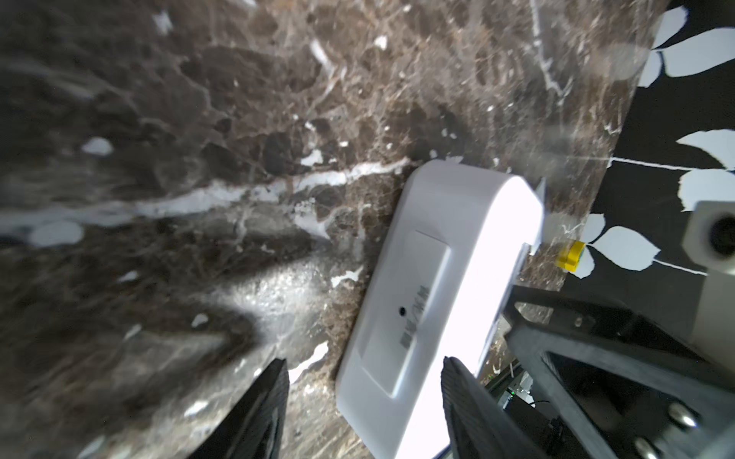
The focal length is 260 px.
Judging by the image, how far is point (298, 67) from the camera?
83 millimetres

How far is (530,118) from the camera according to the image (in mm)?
211

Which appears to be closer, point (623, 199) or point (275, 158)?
point (275, 158)

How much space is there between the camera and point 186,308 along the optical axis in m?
0.082

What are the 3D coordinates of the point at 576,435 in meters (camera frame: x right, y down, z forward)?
(0.103, 0.095, 0.122)

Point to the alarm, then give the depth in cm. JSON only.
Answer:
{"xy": [429, 295], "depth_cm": 10.7}

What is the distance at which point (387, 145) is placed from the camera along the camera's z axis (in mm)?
118

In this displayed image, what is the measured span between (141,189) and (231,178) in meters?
0.022

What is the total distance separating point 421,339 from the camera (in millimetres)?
105

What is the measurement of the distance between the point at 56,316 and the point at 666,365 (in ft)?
0.691

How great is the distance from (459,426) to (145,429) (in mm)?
101

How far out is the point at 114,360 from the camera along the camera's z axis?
7.3 centimetres

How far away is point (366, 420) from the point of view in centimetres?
11.5

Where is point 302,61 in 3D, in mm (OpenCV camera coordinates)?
(-19, -49, 84)

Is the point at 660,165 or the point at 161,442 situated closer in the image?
the point at 161,442

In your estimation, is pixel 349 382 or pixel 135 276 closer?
pixel 135 276

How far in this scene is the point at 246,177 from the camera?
0.082m

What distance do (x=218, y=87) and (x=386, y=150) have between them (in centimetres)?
6.9
